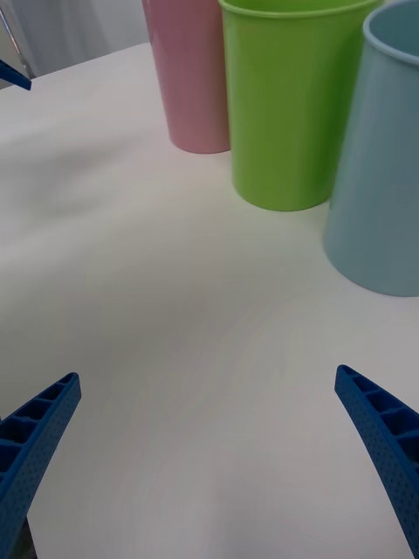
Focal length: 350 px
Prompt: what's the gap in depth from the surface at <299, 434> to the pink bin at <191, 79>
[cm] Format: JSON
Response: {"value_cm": 18.3}

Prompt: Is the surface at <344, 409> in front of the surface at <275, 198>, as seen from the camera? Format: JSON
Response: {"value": true}

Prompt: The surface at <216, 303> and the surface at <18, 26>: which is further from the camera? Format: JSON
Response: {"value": "surface at <18, 26>"}

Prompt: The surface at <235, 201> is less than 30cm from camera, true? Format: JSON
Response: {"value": false}

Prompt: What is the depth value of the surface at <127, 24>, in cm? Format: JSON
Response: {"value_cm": 103.4}

